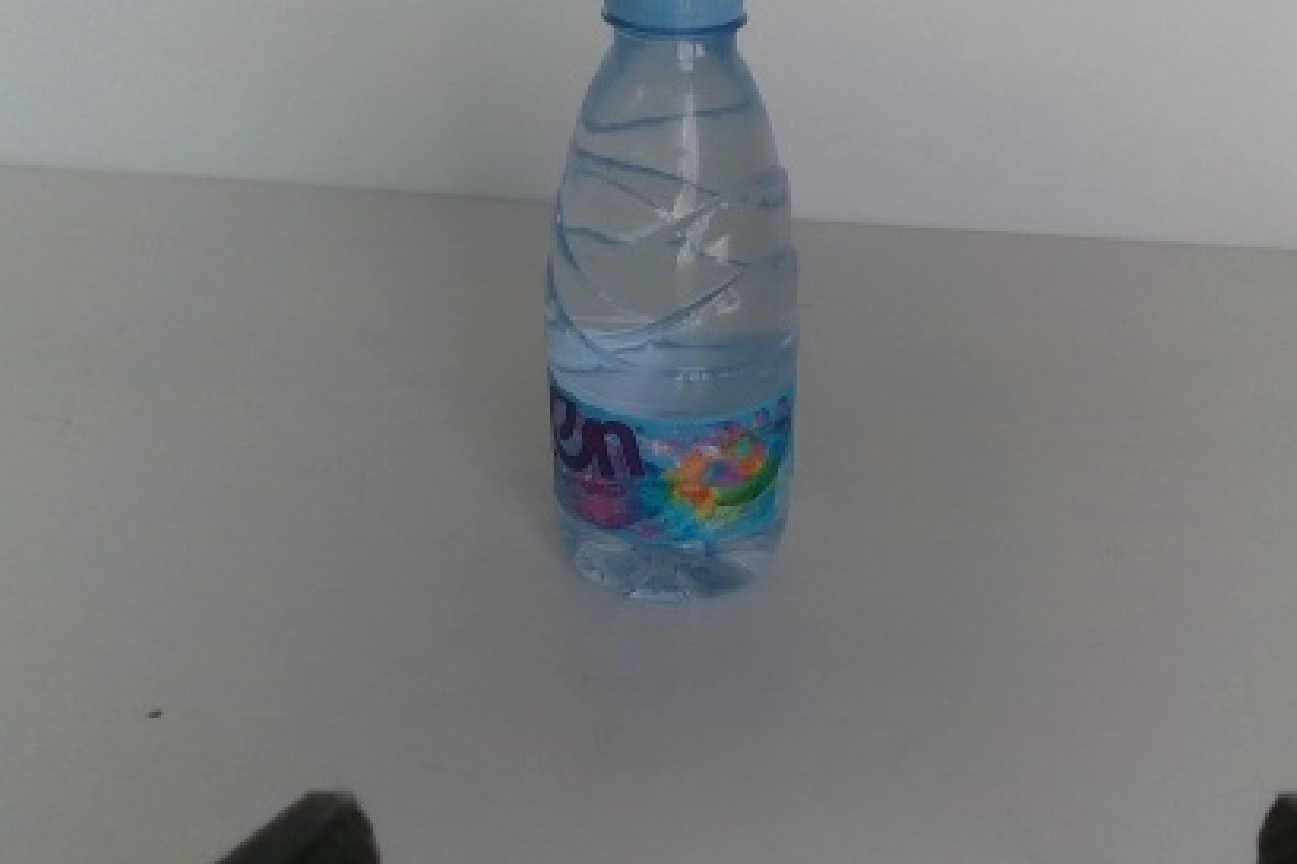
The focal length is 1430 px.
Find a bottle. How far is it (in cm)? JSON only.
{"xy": [672, 254], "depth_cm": 33.7}
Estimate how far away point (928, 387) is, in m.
0.513
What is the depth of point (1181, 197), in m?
0.617
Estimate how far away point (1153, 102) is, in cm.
59.4
